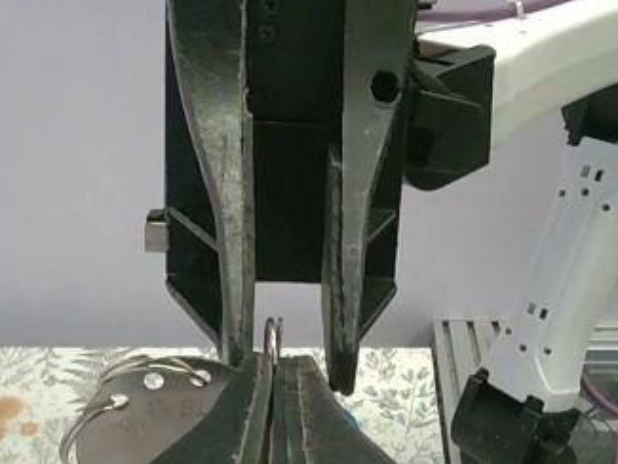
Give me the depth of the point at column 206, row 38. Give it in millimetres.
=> 195 millimetres
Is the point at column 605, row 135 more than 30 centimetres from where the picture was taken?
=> yes
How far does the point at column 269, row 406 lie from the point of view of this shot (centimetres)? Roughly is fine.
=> 11 centimetres
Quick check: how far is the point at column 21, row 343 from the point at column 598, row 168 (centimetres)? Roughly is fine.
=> 76 centimetres
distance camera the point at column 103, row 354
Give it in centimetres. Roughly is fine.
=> 88 centimetres
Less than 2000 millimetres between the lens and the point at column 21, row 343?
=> yes
